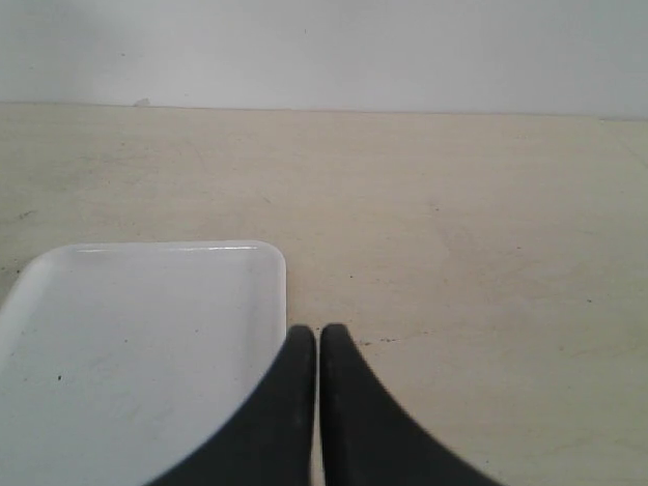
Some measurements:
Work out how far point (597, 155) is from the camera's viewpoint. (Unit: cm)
57.3 cm
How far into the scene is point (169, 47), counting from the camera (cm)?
60.3 cm
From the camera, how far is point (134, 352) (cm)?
34.2 cm
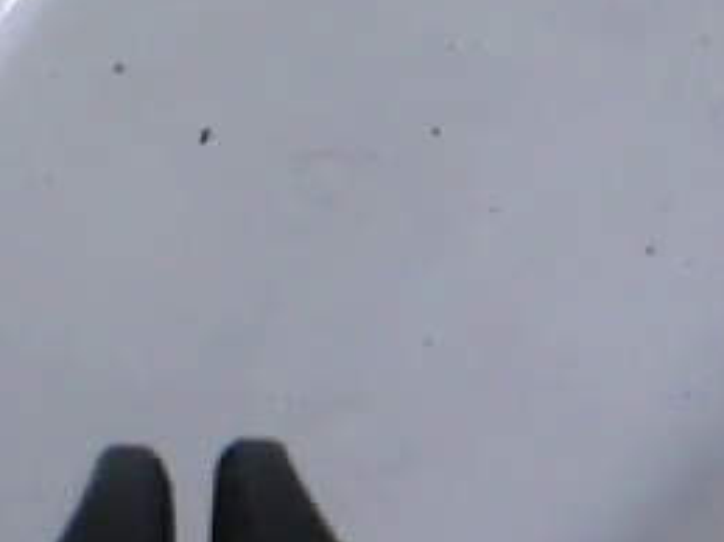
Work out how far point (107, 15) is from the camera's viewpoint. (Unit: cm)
25.2 cm
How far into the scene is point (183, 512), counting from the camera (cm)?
10.2 cm
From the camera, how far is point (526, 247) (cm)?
26.5 cm
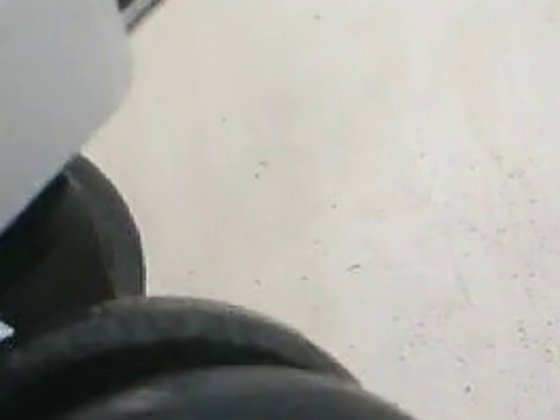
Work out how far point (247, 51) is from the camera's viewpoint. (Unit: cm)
38.2 cm
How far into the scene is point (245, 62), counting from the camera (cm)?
37.8 cm
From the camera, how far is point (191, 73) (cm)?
38.6 cm
